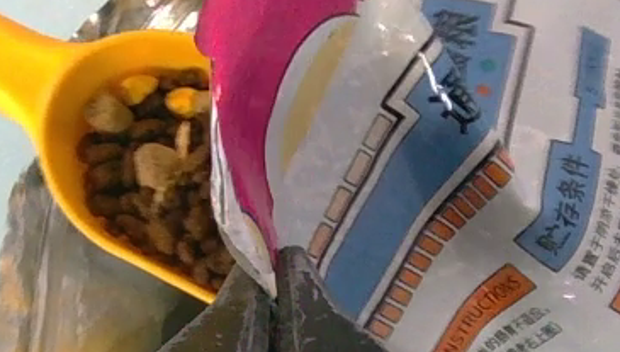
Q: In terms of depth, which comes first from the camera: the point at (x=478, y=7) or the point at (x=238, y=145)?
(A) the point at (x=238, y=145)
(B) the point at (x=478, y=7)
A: A
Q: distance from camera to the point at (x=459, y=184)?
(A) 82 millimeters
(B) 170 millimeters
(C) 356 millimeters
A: B
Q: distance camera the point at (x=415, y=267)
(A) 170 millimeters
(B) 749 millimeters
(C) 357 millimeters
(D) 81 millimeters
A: A
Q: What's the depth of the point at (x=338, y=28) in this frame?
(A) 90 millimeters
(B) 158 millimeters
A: B
